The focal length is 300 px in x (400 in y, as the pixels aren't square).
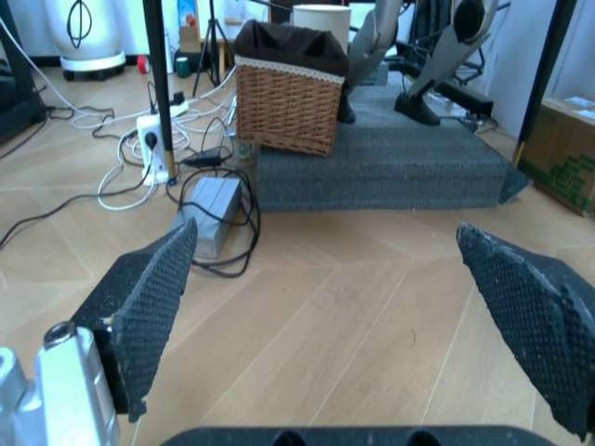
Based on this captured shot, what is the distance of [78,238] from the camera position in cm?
83.2

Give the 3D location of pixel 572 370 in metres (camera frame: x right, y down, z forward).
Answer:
(0.070, 0.028, 0.075)

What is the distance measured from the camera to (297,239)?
844mm

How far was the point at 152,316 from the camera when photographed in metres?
0.09

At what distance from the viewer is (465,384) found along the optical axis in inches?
21.68

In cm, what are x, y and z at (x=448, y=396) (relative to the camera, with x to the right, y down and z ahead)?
(27.5, 23.6, 53.6)

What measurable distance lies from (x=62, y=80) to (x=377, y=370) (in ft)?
8.07

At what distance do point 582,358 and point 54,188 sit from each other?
4.306 feet

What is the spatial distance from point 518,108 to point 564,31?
547 millimetres

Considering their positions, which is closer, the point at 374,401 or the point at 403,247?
the point at 374,401

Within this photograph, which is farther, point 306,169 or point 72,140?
point 72,140

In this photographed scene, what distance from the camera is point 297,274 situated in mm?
745

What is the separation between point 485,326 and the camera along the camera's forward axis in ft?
2.11

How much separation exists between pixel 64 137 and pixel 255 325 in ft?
4.10

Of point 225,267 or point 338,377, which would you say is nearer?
point 338,377

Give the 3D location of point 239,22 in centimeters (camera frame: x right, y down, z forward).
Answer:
(-38.4, -101.3, 203.2)

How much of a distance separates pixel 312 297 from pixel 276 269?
0.375ft

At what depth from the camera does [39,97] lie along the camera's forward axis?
4.784 ft

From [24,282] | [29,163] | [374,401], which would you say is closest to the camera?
[374,401]

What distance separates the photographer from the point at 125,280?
81 millimetres

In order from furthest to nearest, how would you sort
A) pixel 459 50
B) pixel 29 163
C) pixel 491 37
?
pixel 491 37, pixel 29 163, pixel 459 50

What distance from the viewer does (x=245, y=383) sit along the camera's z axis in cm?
54.7

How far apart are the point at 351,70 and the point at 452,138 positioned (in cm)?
39.5
